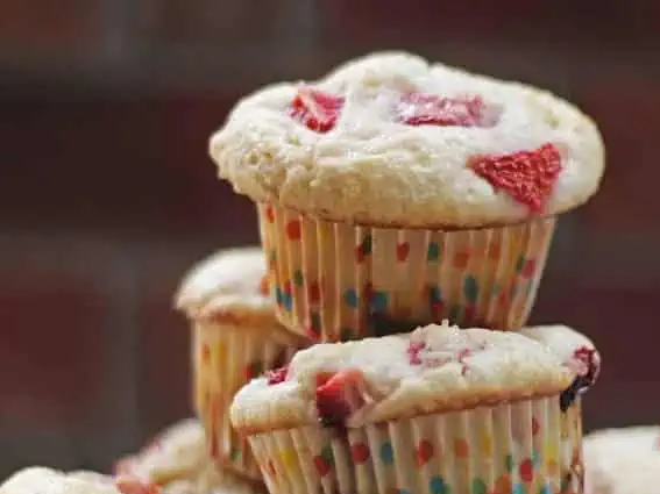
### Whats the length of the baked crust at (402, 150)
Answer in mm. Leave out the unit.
80

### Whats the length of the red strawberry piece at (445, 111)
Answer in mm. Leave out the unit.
21

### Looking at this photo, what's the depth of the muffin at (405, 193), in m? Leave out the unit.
0.501

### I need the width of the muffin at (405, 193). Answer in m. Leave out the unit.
0.075

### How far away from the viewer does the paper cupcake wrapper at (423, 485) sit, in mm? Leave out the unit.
498

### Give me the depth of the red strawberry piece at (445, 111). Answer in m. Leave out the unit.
0.523

